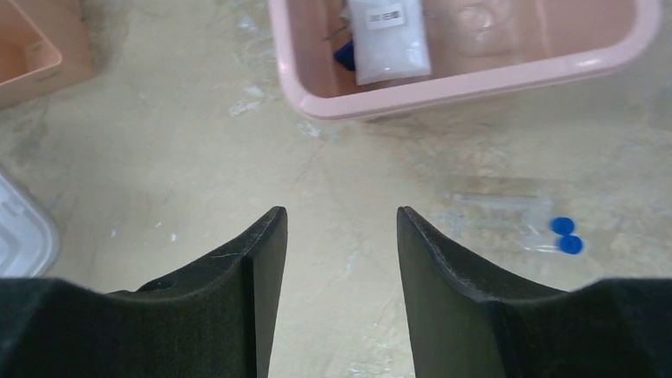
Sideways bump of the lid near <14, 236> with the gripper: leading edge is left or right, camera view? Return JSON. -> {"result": "left"}
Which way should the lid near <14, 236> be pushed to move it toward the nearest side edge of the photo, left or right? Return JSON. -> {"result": "left"}
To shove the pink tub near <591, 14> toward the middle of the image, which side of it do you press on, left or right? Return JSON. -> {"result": "right"}
